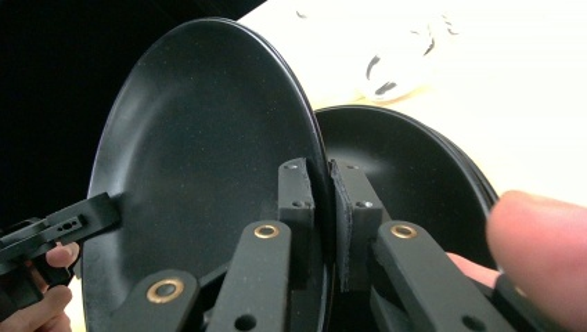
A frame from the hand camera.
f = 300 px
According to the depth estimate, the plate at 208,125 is 18.3 centimeters from the camera.
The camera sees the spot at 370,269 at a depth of 7.5 centimeters.
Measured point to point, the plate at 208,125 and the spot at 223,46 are 4.8 centimeters apart.
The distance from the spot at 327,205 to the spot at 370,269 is 2.3 centimeters.
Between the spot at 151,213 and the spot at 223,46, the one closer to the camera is the spot at 223,46.
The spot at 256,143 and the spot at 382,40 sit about 18.5 centimeters from each other.
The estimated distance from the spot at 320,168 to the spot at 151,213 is 16.3 centimeters.
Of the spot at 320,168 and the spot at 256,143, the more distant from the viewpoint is the spot at 256,143.
